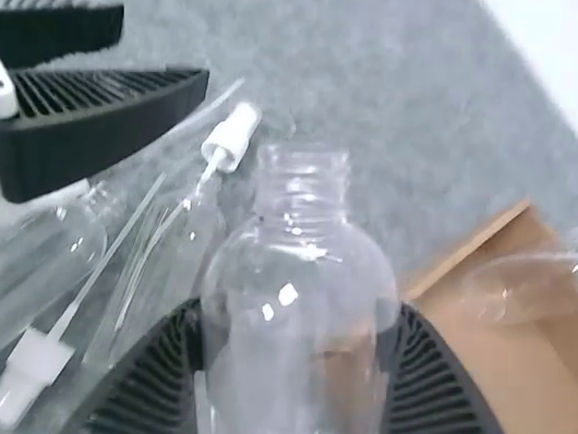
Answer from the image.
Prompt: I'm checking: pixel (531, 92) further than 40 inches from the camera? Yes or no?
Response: no

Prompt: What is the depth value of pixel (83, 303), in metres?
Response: Around 0.252 metres.

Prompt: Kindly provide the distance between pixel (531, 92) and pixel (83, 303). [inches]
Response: About 15.8 inches, straight-line.

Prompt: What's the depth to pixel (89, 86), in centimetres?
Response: 14.3 centimetres from the camera.

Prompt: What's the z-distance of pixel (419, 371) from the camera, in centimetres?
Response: Looks like 10.4 centimetres.

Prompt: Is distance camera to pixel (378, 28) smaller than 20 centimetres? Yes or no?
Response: no

